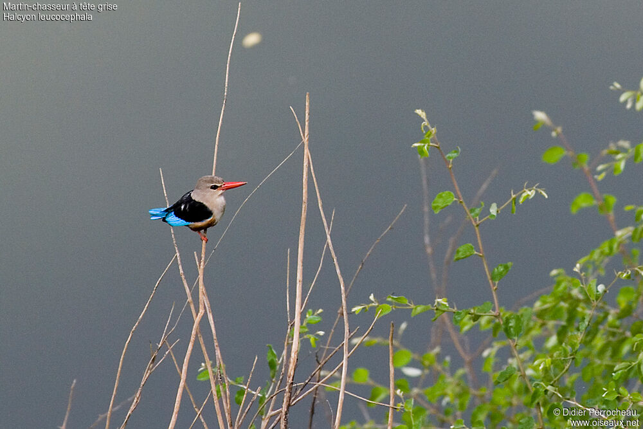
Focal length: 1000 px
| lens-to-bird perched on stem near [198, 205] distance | 6.0 feet |
